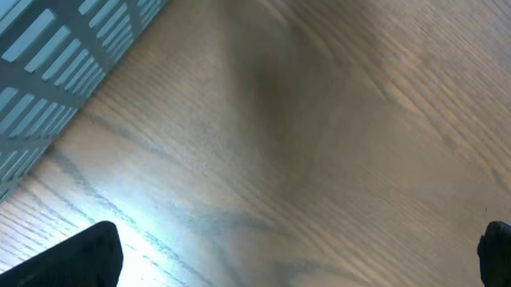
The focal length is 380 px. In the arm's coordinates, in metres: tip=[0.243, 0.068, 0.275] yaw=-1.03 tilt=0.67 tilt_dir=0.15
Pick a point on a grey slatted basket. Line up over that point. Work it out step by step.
Grey slatted basket: pixel (2, 104)
Where the gripper would land: (210, 188)
Gap right in the image ≈ -0.115 m
Gap up in the image ≈ 0.049 m
Image right, in the arm's axes = (cos(yaw), sin(yaw)) = (cos(-1.03), sin(-1.03)) = (0.515, -0.857)
Image up, in the arm's axes = (-sin(yaw), cos(yaw)) = (0.857, 0.515)
Move = gap right × image right + gap up × image up = -0.115 × (0.515, -0.857) + 0.049 × (0.857, 0.515) = (-0.017, 0.124) m
Goal = tip + move = (0.243, 0.068) + (-0.017, 0.124) = (0.226, 0.192) m
Distance to move = √((-0.017)² + 0.124²) = 0.125 m
Lined up before the move (within 0.02 m)? 0.125 ≥ 0.02, so no
